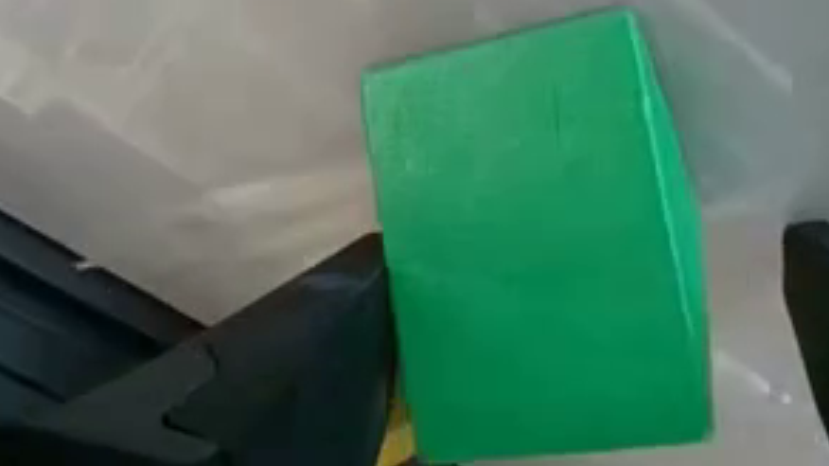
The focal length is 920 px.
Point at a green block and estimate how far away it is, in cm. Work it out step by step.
Position in the image: (540, 237)
Edge pixels: (517, 30), (547, 455)
Size in pixels = √((547 - 517)² + (455 - 30)²) = 426 px
True size ≈ 4.3 cm
Depth = focal length · true size / size in pixels = 920 · 4.3 / 426 = 9.3 cm
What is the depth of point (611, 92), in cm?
8.7
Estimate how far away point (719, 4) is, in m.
0.085
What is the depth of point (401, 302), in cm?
9.5
